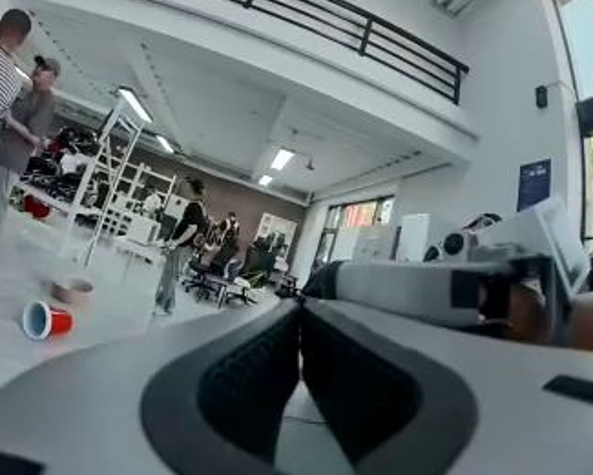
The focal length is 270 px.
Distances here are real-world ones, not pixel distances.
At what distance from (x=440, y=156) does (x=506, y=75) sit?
1.123 meters

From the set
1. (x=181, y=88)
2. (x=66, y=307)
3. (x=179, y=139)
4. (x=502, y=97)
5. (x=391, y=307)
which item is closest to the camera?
(x=391, y=307)

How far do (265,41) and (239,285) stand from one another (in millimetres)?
3715

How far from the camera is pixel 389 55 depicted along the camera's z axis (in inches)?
96.88

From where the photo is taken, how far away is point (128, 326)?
71.5 centimetres

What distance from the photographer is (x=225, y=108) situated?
3.566 metres

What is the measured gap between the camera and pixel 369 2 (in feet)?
7.986

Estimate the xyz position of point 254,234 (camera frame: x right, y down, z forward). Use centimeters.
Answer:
(-86.1, -4.3, 569.7)

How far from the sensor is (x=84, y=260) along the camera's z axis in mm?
2317

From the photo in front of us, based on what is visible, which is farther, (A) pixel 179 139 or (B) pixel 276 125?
(A) pixel 179 139

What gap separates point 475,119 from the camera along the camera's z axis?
2421 millimetres

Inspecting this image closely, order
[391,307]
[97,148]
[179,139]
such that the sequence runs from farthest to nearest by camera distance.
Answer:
1. [179,139]
2. [97,148]
3. [391,307]

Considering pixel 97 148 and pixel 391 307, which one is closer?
pixel 391 307

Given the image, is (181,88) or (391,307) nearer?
(391,307)

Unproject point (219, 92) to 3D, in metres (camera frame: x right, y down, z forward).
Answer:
(-1.013, -1.831, 3.129)

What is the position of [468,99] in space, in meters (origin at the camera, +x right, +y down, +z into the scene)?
(2.028, -1.501, 2.602)

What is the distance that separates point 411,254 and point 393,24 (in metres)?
2.523

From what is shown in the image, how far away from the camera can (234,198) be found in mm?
5526

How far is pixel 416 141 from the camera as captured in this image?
245.6cm

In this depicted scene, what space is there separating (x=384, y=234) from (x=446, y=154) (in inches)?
43.39

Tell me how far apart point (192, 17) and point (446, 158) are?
112.33 inches

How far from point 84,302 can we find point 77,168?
6.442 feet

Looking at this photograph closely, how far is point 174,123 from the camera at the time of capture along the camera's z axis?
4468mm
